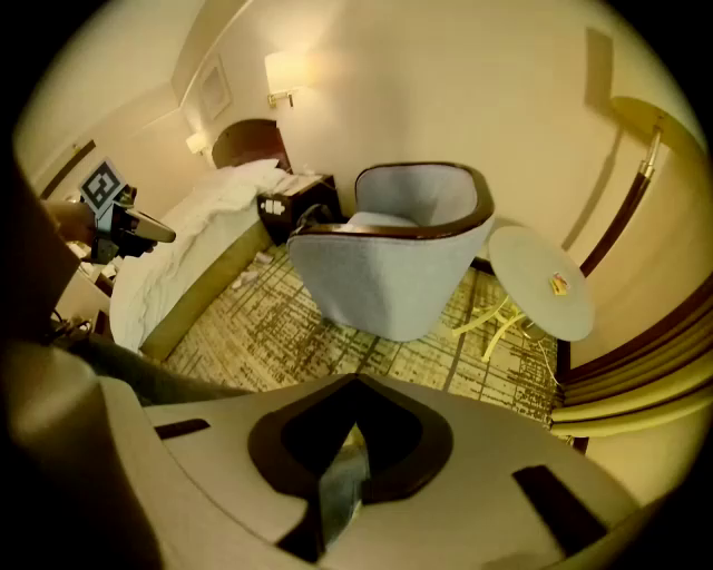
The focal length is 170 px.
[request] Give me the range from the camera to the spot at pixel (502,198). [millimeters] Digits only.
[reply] 707
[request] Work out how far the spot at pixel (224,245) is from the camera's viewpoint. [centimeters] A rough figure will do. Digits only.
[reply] 120
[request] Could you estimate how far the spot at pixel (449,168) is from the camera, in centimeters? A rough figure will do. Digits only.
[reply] 61
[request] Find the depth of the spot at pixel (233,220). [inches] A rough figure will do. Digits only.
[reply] 46
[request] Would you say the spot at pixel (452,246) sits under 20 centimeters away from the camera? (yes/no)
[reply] No
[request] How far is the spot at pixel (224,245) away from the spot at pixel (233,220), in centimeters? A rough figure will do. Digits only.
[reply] 22
